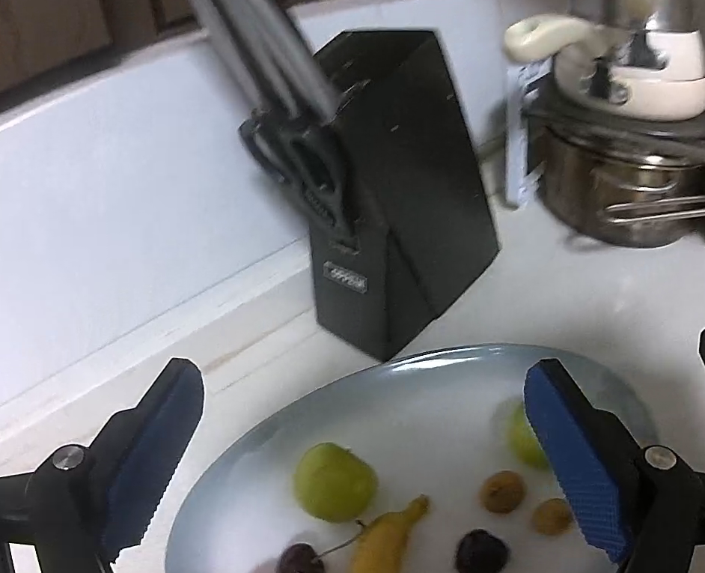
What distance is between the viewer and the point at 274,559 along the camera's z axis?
9.38 inches

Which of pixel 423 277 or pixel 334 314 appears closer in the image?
pixel 423 277

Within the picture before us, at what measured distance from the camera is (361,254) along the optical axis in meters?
0.317

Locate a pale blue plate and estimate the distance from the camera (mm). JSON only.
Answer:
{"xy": [444, 368], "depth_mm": 317}

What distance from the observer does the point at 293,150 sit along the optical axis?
0.252 m

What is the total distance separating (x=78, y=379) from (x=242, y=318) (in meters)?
0.148

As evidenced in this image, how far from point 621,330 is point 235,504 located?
320 millimetres

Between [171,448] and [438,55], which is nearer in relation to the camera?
[171,448]

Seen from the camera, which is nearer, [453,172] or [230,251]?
[453,172]

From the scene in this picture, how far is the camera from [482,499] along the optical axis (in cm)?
23.6

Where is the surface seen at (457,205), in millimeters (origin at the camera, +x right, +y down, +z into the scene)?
(80, -61, 339)

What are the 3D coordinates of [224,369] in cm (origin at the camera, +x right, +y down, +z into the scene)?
(-10.8, 7.2, 37.6)

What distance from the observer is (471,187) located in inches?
13.58

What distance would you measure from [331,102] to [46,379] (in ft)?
0.967

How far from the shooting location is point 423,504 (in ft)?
0.813

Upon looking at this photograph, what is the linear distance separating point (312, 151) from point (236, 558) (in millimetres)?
246

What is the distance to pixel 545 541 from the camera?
21.7 cm

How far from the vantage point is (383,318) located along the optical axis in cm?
33.0

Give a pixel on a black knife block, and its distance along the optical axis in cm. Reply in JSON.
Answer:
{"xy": [400, 181], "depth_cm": 28.0}
